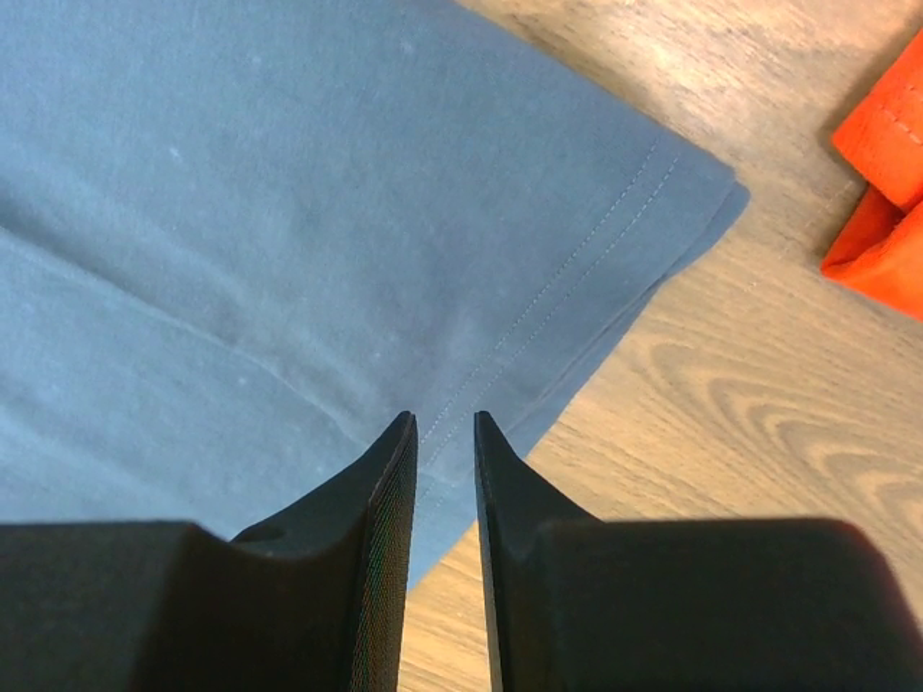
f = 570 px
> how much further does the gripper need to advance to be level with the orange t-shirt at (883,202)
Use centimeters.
Looks like 3.7 cm.
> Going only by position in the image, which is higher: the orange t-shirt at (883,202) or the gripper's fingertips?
In the image, the orange t-shirt at (883,202) appears higher than the gripper's fingertips.
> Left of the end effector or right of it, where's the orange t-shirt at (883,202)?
right
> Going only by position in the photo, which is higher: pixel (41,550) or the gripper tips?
The gripper tips are higher in the photo.
